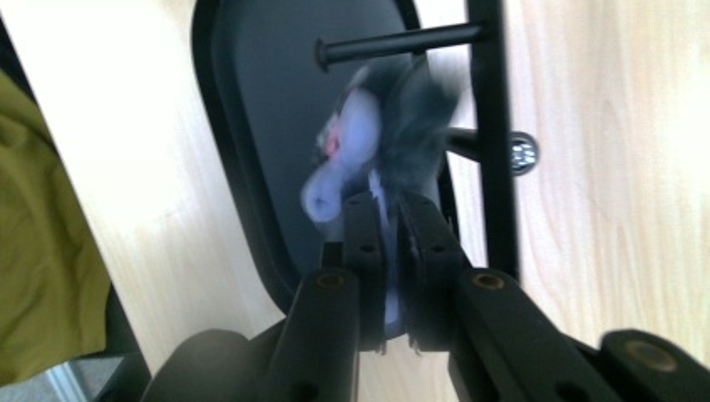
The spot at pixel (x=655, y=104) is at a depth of 263 mm.
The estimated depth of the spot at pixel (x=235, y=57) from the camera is 264 mm.
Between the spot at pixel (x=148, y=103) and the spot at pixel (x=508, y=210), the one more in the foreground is the spot at pixel (x=508, y=210).
